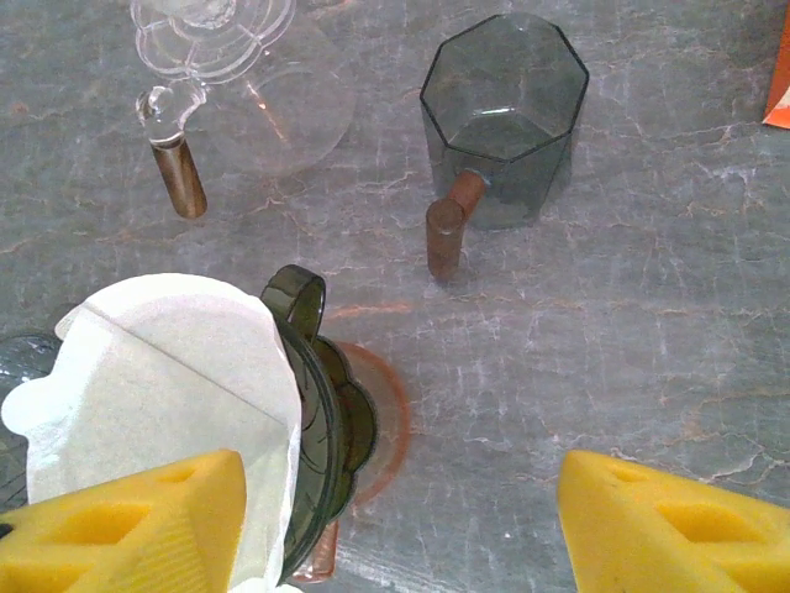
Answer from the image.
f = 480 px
**Would pushing the filter located at (149, 384) toward the gripper mean moving it rightward in the camera's view?**
Yes

**Would a hand coming straight in from the left edge of the frame pass the filter located at (149, 384)'s horizontal position before reaching the dripper located at (324, 421)'s?**
Yes

